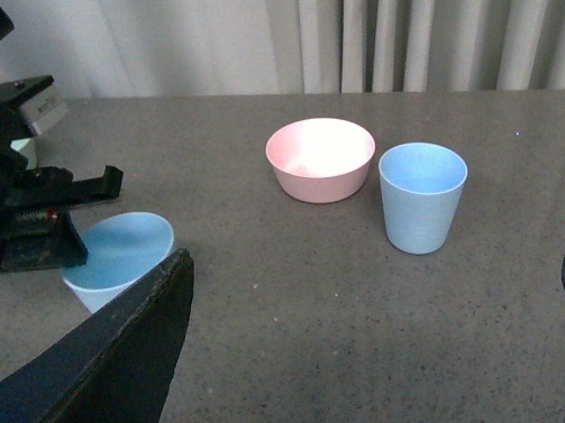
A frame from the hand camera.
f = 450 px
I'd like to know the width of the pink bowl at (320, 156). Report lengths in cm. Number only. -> 11.3
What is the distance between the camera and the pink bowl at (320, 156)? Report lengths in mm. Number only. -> 553
